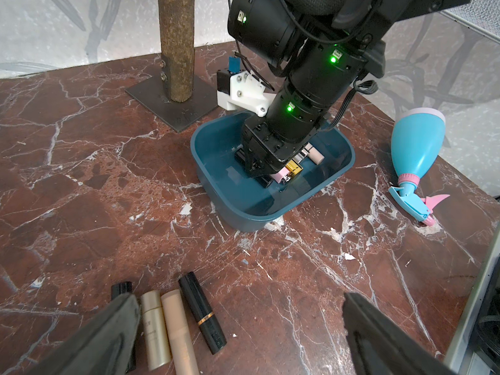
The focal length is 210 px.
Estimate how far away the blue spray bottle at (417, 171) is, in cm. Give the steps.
Actual size ≈ 21.3 cm
Opposite edges: (414, 108), (420, 221)
Apparent size = sqrt((420 - 414)^2 + (221 - 108)^2) = 113 px
Depth = focal length * actual size / apparent size = 210 * 21.3 / 113 = 39.6 cm
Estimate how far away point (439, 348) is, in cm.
27.0
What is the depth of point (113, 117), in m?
0.37
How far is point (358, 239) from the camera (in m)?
0.33
